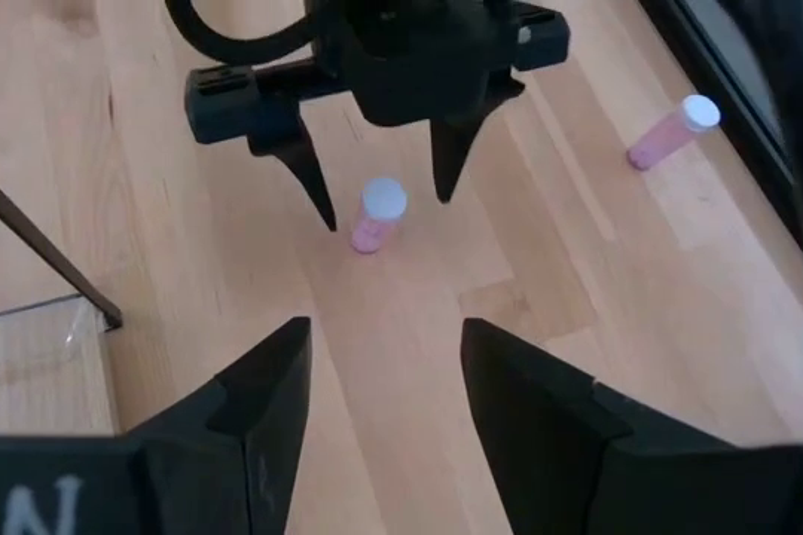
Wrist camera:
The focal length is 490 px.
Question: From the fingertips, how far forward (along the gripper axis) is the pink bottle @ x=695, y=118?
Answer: 24.7 centimetres

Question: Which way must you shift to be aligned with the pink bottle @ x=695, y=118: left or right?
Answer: Right

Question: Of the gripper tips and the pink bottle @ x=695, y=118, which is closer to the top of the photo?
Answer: The pink bottle @ x=695, y=118

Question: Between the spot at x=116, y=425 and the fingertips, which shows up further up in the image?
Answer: The fingertips

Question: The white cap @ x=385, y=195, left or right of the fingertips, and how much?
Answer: Right: 1.7 centimetres

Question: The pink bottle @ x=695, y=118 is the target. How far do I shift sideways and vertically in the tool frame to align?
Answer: Right: 23.5 centimetres, then up: 3.5 centimetres

